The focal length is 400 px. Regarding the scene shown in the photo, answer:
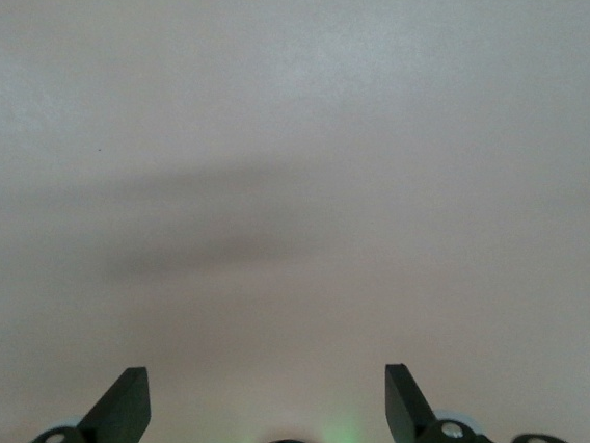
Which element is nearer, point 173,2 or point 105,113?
point 173,2

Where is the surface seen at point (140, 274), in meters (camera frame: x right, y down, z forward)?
(-0.227, 0.077, 0.590)

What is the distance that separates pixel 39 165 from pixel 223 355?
380 millimetres

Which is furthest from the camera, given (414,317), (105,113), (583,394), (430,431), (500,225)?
(583,394)

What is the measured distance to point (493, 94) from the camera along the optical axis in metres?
0.53

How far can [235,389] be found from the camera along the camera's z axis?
0.65 m

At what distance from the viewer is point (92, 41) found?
50.5 centimetres

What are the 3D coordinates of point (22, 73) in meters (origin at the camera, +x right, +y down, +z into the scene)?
(-0.352, -0.191, 0.515)

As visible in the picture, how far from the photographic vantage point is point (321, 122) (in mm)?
536

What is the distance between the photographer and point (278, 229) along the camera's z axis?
575mm

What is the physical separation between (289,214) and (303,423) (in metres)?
0.36

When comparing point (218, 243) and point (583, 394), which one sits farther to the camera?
point (583, 394)

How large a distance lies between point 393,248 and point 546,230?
22.6 cm

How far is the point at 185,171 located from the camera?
1.807ft

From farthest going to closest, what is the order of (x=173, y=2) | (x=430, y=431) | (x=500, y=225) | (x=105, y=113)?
(x=500, y=225)
(x=105, y=113)
(x=173, y=2)
(x=430, y=431)

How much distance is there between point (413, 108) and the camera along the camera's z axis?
53.3 centimetres

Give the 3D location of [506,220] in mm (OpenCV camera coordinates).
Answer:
(305, -1, 576)

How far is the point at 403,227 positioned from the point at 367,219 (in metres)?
0.05

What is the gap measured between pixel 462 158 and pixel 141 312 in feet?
1.70

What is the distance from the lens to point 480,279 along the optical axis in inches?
23.61

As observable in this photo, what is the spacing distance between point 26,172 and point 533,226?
720 mm

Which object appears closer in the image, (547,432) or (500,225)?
(500,225)

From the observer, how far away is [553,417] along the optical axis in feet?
2.19
